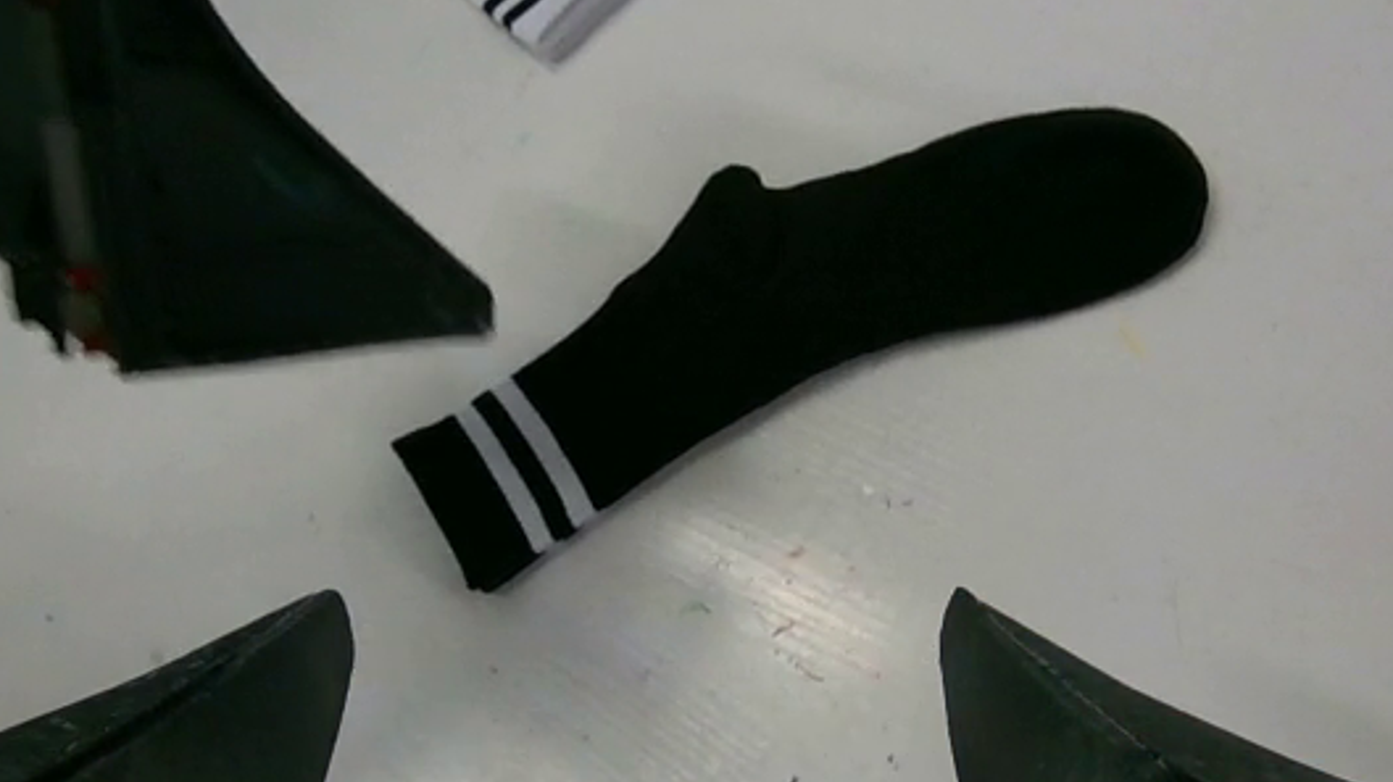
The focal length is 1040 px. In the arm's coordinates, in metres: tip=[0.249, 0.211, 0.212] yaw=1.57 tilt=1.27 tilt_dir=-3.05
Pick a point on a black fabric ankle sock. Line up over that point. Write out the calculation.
Black fabric ankle sock: pixel (1033, 217)
Spot straight below the gripper: (847, 779)
Error right in the image ≈ 0.078 m
Error up in the image ≈ 0.192 m
Image right, in the arm's axes = (cos(yaw), sin(yaw)) = (cos(1.57), sin(1.57)) = (0.001, 1.000)
Image up, in the arm's axes = (-sin(yaw), cos(yaw)) = (-1.000, 0.001)
Move = error right · image right + error up · image up = 0.078 · (0.001, 1.000) + 0.192 · (-1.000, 0.001) = (-0.192, 0.078) m
Goal = tip + move = (0.249, 0.211) + (-0.192, 0.078) = (0.057, 0.289) m
Distance to move = √((-0.192)² + 0.078²) = 0.207 m
Already lined up (within 0.02 m)? 0.207 ≥ 0.02, so no
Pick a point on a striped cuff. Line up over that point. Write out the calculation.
Striped cuff: pixel (501, 485)
Spot straight below the gripper: (847, 779)
Error right in the image ≈ -0.125 m
Error up in the image ≈ 0.110 m
Image right, in the arm's axes = (cos(yaw), sin(yaw)) = (cos(1.57), sin(1.57)) = (0.001, 1.000)
Image up, in the arm's axes = (-sin(yaw), cos(yaw)) = (-1.000, 0.001)
Move = error right · image right + error up · image up = -0.125 · (0.001, 1.000) + 0.110 · (-1.000, 0.001) = (-0.110, -0.125) m
Goal = tip + move = (0.249, 0.211) + (-0.110, -0.125) = (0.139, 0.086) m
Distance to move = √((-0.110)² + (-0.125)²) = 0.167 m
Already lined up (within 0.02 m)? 0.167 ≥ 0.02, so no
